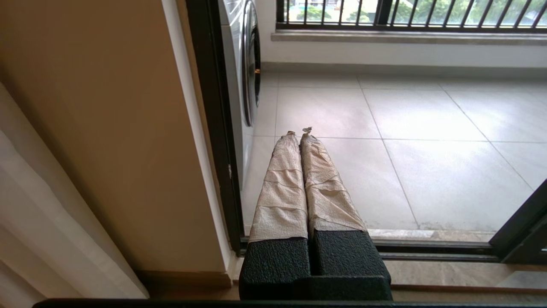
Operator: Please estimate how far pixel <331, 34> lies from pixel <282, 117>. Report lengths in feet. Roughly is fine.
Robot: 3
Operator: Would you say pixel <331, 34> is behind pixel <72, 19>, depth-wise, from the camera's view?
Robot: Yes.
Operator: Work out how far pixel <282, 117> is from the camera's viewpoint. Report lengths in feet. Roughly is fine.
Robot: 6
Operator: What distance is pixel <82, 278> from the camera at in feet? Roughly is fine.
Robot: 2
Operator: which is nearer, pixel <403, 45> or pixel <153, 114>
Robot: pixel <153, 114>
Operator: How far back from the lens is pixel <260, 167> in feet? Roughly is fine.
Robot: 5
